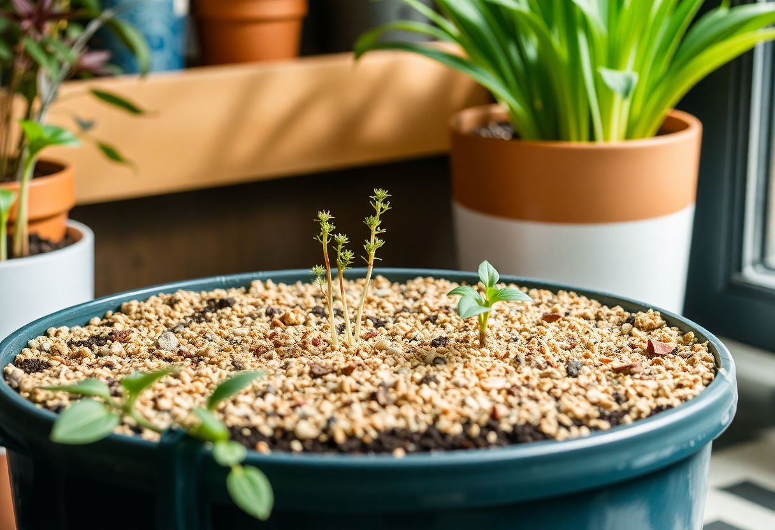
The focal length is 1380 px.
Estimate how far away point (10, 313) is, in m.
0.890
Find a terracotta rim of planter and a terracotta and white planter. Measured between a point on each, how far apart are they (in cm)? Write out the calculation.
Terracotta rim of planter: at (575, 172), depth ≈ 92.4 cm
Terracotta and white planter: at (578, 207), depth ≈ 92.9 cm
Gap in the image plane ≈ 2.4 cm
Depth gap = 92.9 − 92.4 = 0.5 cm
Total distance = √(gap in the image plane² + depth gap²) = √(2.4² + 0.5²) = 2.5 cm
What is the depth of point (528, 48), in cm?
96.8
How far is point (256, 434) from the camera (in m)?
0.589
